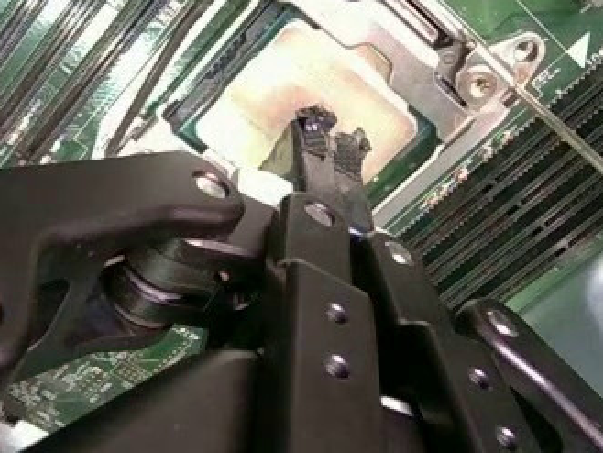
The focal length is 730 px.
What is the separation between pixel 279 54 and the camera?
16.3cm

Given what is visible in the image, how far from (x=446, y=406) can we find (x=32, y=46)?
126 mm

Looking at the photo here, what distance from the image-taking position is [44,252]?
85 mm

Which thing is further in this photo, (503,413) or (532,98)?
(532,98)

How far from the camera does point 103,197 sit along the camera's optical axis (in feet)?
0.324

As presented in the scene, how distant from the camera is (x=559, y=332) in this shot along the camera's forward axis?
0.205m

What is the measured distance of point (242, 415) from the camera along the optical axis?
8.2 cm

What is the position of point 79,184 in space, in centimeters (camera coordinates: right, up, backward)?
(-3.1, 0.6, -9.8)

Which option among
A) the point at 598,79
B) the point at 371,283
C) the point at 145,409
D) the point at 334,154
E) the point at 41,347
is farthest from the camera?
the point at 598,79

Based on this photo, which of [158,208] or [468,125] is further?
[468,125]

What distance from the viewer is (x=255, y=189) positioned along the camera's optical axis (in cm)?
13.5

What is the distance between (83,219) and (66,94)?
0.090m

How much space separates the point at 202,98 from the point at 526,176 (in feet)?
0.283

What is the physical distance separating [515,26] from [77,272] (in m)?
0.121

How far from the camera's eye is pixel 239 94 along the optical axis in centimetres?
16.8

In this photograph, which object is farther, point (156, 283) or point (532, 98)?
point (532, 98)

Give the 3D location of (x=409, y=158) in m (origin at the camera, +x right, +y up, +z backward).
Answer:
(0.027, 0.017, -0.184)

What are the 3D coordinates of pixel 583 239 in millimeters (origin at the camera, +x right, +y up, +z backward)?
(77, -3, -203)

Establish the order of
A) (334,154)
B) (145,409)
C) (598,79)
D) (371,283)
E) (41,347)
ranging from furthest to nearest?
1. (598,79)
2. (334,154)
3. (371,283)
4. (41,347)
5. (145,409)

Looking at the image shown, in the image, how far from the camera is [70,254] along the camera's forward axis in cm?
9.1

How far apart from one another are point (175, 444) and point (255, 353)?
0.89 inches

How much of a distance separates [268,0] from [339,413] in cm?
10.9

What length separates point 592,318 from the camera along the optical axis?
20.1cm
